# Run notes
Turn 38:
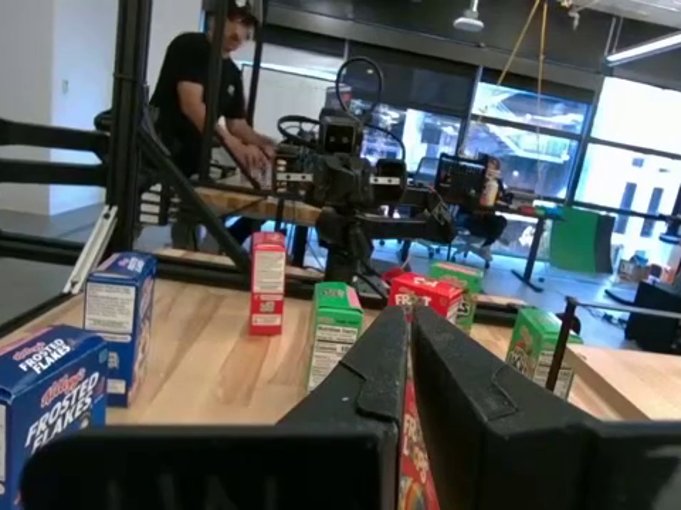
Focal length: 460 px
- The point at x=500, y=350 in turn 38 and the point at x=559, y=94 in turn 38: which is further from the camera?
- The point at x=559, y=94 in turn 38
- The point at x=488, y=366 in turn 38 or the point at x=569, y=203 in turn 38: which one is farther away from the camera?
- The point at x=569, y=203 in turn 38
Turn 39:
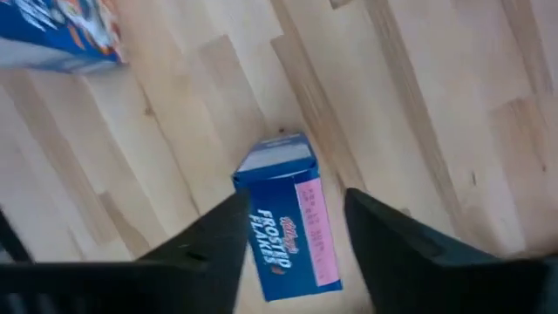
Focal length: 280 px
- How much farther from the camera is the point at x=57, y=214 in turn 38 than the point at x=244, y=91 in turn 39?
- 345.5 centimeters
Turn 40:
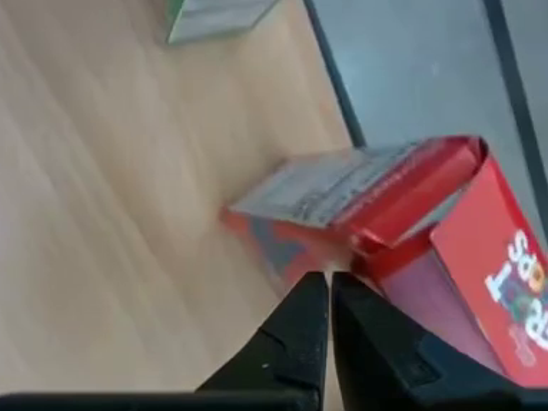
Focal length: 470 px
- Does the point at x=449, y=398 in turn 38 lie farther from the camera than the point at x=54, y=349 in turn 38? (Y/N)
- N
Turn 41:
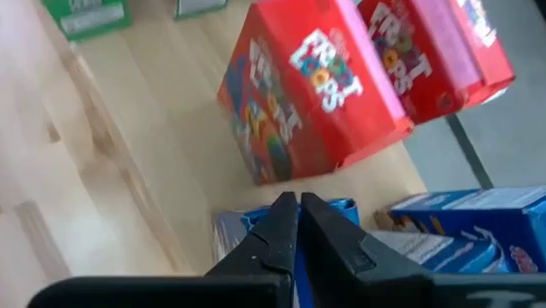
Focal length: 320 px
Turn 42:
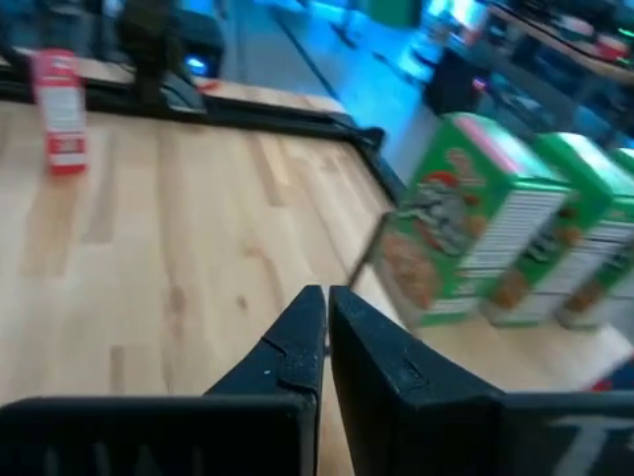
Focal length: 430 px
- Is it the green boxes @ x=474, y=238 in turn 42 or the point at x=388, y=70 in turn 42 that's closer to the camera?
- The green boxes @ x=474, y=238 in turn 42
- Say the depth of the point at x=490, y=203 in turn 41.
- 17.1 centimeters
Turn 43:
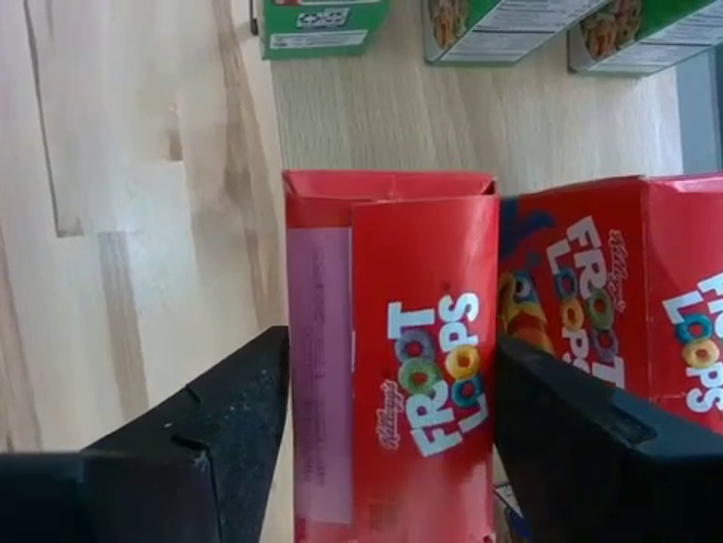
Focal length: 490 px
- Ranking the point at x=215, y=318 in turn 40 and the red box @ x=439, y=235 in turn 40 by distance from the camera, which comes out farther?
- The point at x=215, y=318 in turn 40
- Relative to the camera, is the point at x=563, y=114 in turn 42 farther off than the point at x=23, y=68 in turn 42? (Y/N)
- Y
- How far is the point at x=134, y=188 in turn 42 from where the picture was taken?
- 52.8 centimeters
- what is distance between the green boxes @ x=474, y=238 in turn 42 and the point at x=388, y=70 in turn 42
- 424.2 centimeters
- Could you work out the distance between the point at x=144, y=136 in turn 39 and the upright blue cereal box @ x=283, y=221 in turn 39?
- 18.4 centimeters
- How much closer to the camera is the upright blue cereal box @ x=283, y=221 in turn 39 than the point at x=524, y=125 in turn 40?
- 139.5 centimeters
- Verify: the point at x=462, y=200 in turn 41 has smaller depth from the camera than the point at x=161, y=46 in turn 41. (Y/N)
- Y
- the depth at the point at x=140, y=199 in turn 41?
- 34.4 centimeters
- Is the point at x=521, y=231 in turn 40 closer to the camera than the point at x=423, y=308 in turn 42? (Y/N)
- Y
